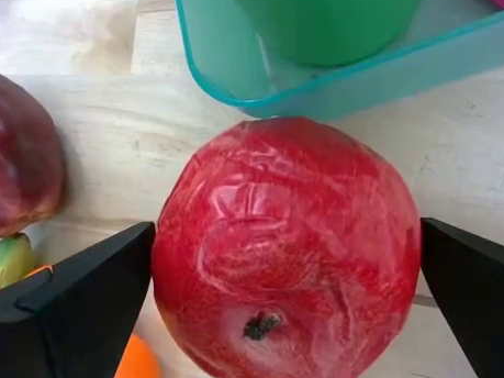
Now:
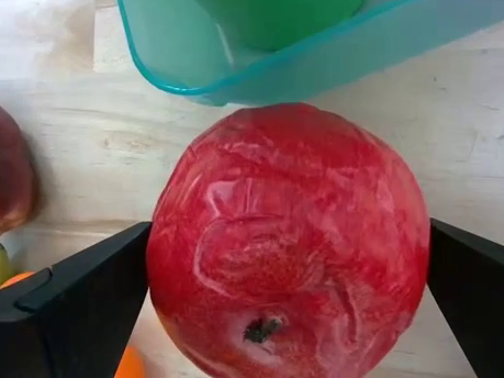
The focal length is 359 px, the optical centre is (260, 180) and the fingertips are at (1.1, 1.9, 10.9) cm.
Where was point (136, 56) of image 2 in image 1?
[193, 64]
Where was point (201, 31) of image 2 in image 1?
[244, 39]
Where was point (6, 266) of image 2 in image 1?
[28, 257]
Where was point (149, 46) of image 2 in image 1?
[205, 55]
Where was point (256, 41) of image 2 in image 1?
[298, 56]
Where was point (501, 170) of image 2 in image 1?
out of view
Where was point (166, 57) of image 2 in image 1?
[218, 67]
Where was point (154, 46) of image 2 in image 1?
[208, 55]
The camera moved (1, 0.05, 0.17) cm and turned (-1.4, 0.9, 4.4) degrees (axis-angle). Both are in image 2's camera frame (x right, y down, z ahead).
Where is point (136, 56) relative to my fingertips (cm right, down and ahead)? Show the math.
In image 1: (193, 64)
Lens distortion: small
Without the rotation = (193, 64) rotated by (1.4, -0.9, -4.4) degrees = (177, 60)
Shift in x = 177 − 136 = 41 px
Pixels from centre = 177 − 260 = -83 px
Depth = (focal length × move right − pixels from centre × move ahead) ÷ shift = (359 × 1 − (-83) × 0.17) ÷ 41 = (359 − (-14.11)) ÷ 41 = 373.11 ÷ 41 = 9.1 cm
Right of the camera = (x − centre x) × depth ÷ focal length = (136 − 260) × 9.1 ÷ 359 = -3.1 cm
Down from the camera = (y − centre y) × depth ÷ focal length = (56 − 180) × 9.1 ÷ 359 = -3.1 cm
From the fingertips = (right, down, depth) − fingertips = (-3.1, -3.1, 9.1) − (1.1, 1.9, 10.9) = (-4.2, -5.0, -1.8) cm
Between the fingers? no
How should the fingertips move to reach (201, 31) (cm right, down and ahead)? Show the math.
In image 1: (244, 39)
Lens distortion: small
Without the rotation = (244, 39) rotated by (1.4, -0.9, -4.4) degrees = (227, 31)
Shift in x = 227 − 201 = 26 px
Pixels from centre = 227 − 260 = -33 px
Depth = (focal length × move right − pixels from centre × move ahead) ÷ shift = (359 × 1 − (-33) × 0.17) ÷ 26 = (359 − (-5.61)) ÷ 26 = 364.61 ÷ 26 = 14.0 cm
Right of the camera = (x − centre x) × depth ÷ focal length = (201 − 260) × 14.0 ÷ 359 = -2.3 cm
Down from the camera = (y − centre y) × depth ÷ focal length = (31 − 180) × 14.0 ÷ 359 = -5.8 cm
From the fingertips = (right, down, depth) − fingertips = (-2.3, -5.8, 14.0) − (1.1, 1.9, 10.9) = (-3.4, -7.7, 3.1) cm
Between the fingers? no
